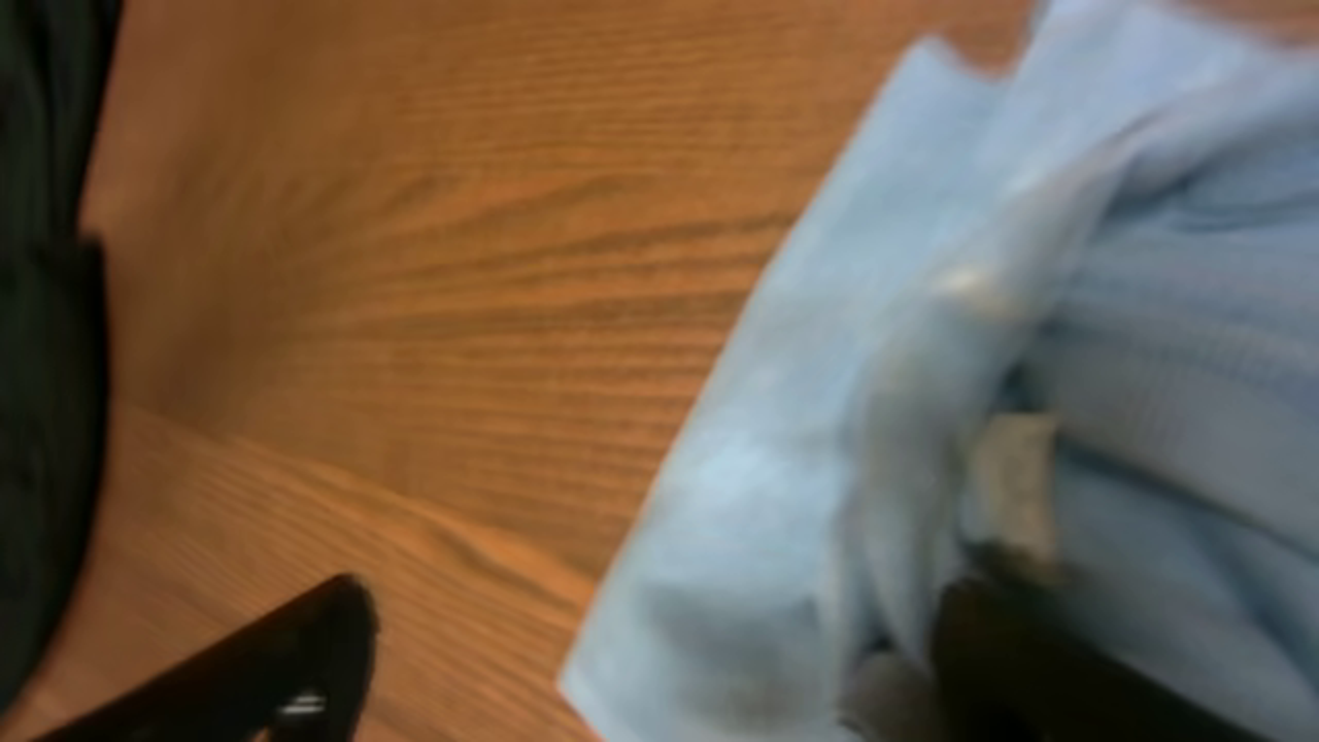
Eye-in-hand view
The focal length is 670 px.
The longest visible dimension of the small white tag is thirty-one millimetres.
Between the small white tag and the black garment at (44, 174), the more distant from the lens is the black garment.
